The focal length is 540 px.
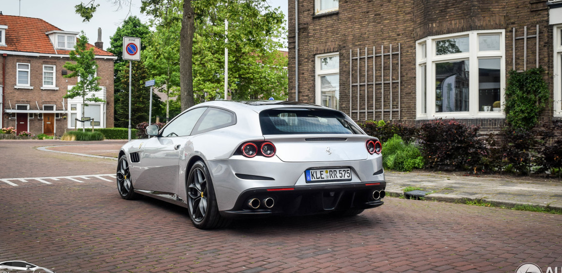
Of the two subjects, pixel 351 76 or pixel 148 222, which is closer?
pixel 148 222

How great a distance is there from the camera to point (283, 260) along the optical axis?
4619 millimetres

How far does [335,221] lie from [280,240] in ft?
4.12

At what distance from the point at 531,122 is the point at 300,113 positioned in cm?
942

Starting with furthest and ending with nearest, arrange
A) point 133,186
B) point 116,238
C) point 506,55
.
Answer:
point 506,55
point 133,186
point 116,238

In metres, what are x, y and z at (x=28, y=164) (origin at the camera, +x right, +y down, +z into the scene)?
(-7.13, 0.78, 15.20)

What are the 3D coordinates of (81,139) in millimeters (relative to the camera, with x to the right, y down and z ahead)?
(-13400, 214, 36096)

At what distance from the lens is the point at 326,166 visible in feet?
18.4

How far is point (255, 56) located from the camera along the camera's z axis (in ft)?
138

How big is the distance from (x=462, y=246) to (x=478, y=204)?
3.21 m

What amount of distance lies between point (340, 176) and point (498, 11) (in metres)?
10.1

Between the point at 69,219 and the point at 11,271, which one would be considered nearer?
the point at 11,271

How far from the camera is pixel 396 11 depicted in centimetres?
1583

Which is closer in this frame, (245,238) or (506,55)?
(245,238)

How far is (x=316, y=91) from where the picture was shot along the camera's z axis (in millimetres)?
18286

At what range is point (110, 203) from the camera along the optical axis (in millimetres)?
8088

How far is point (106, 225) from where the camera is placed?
6.24 metres

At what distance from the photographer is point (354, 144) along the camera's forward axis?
5.96 m

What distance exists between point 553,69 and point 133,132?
106 feet

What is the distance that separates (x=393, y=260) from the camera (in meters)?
4.62

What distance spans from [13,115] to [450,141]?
41.3 metres

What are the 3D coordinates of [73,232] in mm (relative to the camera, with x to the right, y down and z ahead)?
(-2244, 1042, 5818)

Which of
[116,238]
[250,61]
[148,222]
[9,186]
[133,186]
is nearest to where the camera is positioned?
[116,238]
